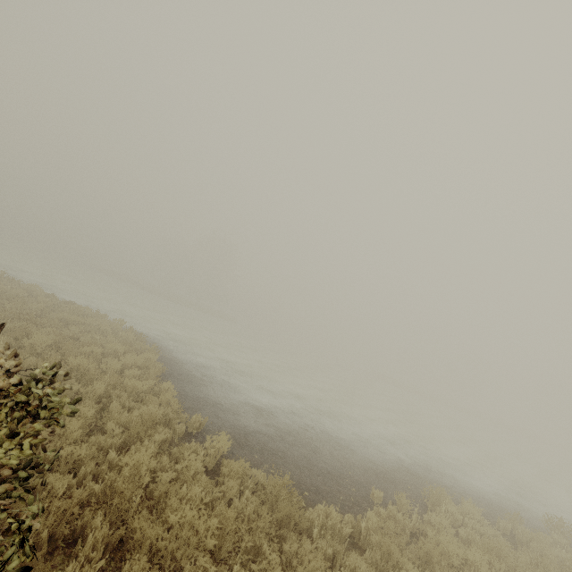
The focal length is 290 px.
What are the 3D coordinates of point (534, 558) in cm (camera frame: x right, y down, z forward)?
(564, 619, 650)

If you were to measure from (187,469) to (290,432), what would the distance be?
546 cm

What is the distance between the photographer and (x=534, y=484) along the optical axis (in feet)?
56.2

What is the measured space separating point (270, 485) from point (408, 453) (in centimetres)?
1014

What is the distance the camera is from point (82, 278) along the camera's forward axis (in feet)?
114

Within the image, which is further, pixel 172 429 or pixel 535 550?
pixel 535 550

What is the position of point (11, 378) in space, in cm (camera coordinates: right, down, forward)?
(-232, 78, 241)

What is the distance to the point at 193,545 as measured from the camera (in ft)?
12.5

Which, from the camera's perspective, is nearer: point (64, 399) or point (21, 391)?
point (21, 391)

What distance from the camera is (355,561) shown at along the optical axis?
4.51 metres

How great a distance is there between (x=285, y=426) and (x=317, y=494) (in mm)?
3808

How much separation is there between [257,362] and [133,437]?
57.8ft

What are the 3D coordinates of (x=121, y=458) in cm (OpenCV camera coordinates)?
(-288, 302, 499)

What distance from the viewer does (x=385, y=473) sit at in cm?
970

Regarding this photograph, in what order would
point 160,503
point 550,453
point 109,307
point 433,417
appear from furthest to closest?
point 550,453, point 433,417, point 109,307, point 160,503

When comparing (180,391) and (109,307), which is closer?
(180,391)

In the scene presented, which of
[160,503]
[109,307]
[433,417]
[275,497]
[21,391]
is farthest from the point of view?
[433,417]

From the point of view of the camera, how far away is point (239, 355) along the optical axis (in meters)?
22.9

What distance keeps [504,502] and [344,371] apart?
109 feet
